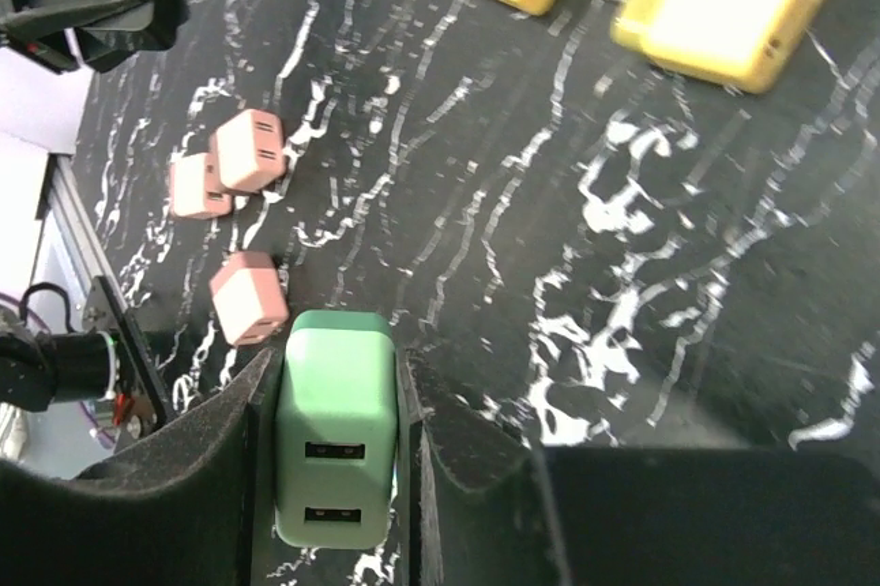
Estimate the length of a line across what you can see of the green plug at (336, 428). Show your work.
Actual span: about 5.2 cm
Edges: (336, 311), (336, 548)
Span in the image = 548 - 311 = 237 px
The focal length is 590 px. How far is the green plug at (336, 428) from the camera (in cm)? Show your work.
Depth = focal length * actual span / span in the image = 590 * 5.2 / 237 = 12.9 cm
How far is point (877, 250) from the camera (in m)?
0.160
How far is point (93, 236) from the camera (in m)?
0.617
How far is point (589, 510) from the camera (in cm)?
3.5
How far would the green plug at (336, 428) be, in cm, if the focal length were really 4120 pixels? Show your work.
Depth = focal length * actual span / span in the image = 4120 * 5.2 / 237 = 90.4 cm
